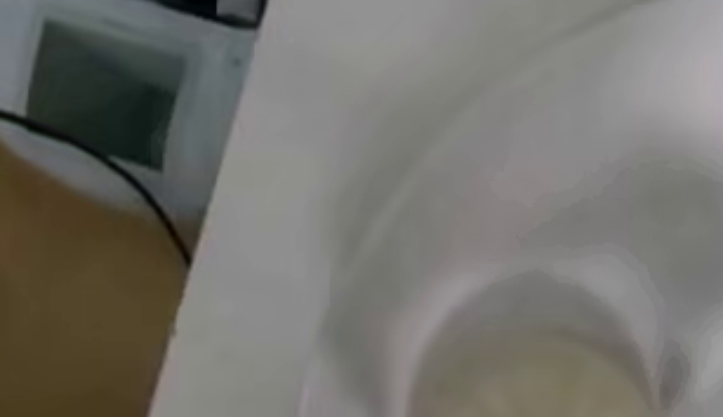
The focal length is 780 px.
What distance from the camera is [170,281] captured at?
3.701 feet

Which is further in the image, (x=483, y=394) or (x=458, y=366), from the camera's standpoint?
(x=458, y=366)

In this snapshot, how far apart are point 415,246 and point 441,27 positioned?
0.081 metres

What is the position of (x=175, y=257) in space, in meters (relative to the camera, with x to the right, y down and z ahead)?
(-0.251, 0.072, 1.131)

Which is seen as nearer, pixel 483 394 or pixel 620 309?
pixel 483 394

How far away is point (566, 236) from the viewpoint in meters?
0.246

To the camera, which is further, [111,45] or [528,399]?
[111,45]

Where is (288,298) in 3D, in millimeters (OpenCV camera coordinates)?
(-24, 31, 275)

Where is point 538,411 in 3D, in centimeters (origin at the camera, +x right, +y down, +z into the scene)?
(4.8, 5.5, 20.3)

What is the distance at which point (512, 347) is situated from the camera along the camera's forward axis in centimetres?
22.5

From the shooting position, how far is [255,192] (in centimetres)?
28.4

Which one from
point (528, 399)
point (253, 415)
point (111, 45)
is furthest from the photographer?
point (111, 45)

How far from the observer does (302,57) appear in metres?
0.287

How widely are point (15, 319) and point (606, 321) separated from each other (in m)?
1.099

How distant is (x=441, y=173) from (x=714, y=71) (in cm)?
9.0

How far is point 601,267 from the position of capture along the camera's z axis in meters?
0.244

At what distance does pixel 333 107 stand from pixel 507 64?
0.203 ft

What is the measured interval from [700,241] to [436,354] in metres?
0.092

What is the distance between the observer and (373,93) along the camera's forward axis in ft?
0.915

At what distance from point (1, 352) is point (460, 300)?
1.087 meters

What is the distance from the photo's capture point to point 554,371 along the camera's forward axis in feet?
0.686

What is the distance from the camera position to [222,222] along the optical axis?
286mm

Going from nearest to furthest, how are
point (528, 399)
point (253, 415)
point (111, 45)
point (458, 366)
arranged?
point (528, 399) → point (458, 366) → point (253, 415) → point (111, 45)
